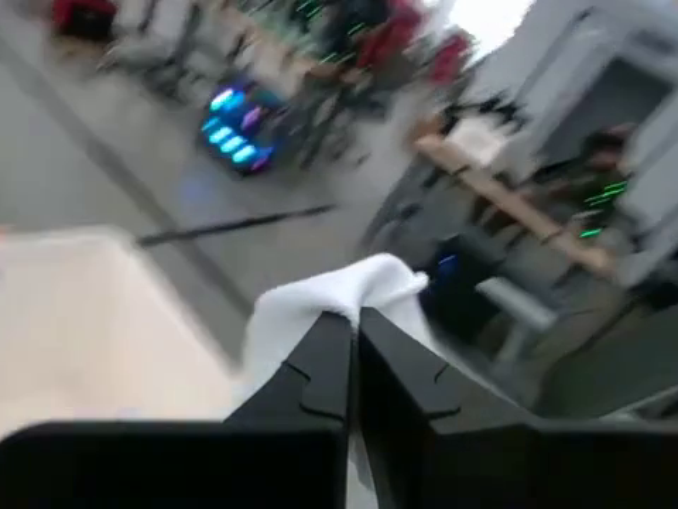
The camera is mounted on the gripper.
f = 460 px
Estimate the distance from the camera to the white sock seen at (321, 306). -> 0.103 m
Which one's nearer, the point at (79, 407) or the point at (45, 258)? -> the point at (45, 258)
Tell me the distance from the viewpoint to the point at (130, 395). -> 0.450 m
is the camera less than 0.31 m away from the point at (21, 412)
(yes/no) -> no
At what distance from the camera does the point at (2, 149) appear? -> 2.112 m
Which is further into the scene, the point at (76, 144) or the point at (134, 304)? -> the point at (76, 144)
